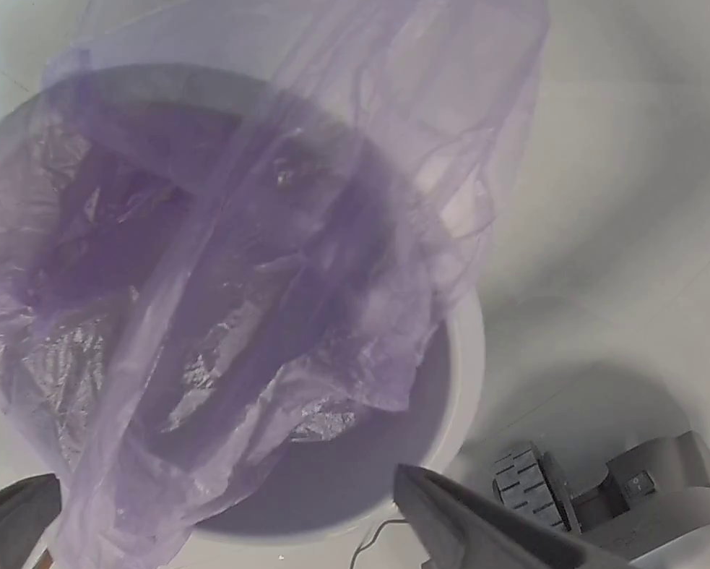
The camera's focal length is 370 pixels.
- Find the depth of the spot at (520, 126). Answer in centimeters.
- approx. 31.5 cm
- Find the depth of the spot at (268, 43). Answer in centimeters.
- approx. 27.7 cm
- Find the depth of the spot at (261, 42). Answer in centimeters.
- approx. 27.6 cm
- Find the depth of the spot at (248, 537). Answer in centimeters.
- approx. 16.6 cm
- Find the depth of the spot at (126, 45). Answer in centimeters.
- approx. 26.0 cm
- Find the depth of the spot at (299, 534). Answer in centimeters.
- approx. 16.3 cm
- Distance from the spot at (268, 43) to the spot at (248, 537), in centimeters?
- approx. 35.3 cm
